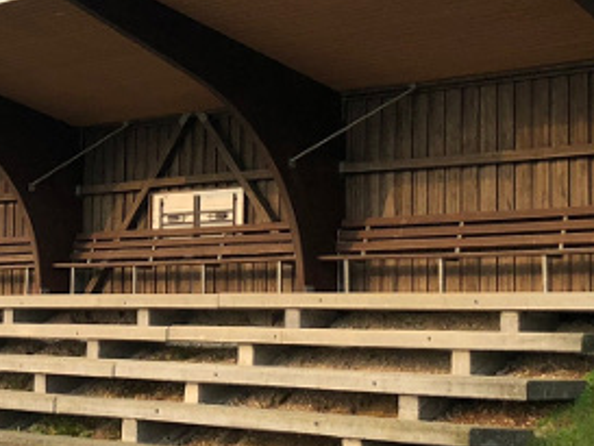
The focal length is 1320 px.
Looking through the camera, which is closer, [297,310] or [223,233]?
[297,310]

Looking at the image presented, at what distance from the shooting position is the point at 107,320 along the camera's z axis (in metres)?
14.6

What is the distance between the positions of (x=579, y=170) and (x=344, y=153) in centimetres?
300

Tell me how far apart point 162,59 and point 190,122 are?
324cm

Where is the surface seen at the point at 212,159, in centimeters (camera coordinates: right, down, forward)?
(-109, -80, 1680)

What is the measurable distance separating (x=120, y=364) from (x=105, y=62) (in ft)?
16.0

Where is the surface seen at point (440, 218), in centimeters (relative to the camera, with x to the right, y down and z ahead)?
(150, -5, 1446)

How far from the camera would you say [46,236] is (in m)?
17.9

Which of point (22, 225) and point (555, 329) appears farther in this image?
point (22, 225)

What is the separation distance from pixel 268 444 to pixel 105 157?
8267mm

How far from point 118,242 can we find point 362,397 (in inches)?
294

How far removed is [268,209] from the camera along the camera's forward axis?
16.1m

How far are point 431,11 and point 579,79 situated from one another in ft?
5.93

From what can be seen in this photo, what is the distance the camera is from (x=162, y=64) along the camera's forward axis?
15356 mm

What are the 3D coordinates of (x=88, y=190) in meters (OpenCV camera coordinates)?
(-2.91, -0.46, 18.21)

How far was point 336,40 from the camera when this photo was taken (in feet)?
45.7

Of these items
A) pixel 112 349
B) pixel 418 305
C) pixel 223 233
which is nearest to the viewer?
pixel 418 305

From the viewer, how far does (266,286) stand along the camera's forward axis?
53.4ft

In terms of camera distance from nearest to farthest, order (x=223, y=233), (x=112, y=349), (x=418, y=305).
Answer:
(x=418, y=305) < (x=112, y=349) < (x=223, y=233)

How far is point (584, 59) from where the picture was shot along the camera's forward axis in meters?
13.5

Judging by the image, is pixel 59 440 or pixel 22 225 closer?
pixel 59 440

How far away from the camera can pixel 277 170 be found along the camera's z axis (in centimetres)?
1471

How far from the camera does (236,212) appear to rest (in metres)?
16.4
